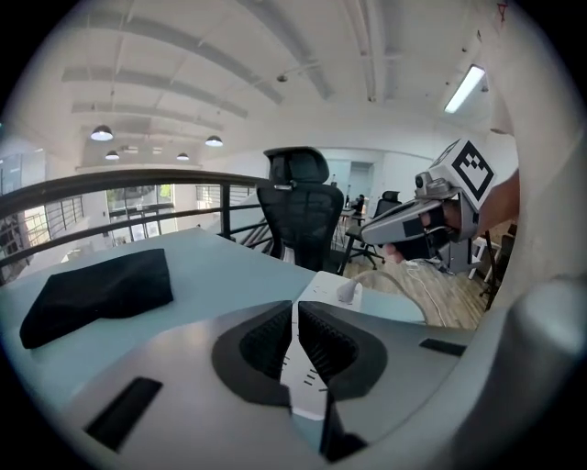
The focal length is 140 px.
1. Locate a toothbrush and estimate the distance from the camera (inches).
Toothbrush not found
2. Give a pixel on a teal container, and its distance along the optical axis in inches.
Not in the image
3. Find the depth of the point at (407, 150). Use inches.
91.6 inches
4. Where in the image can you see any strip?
(316, 293)
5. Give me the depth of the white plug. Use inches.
7.5 inches
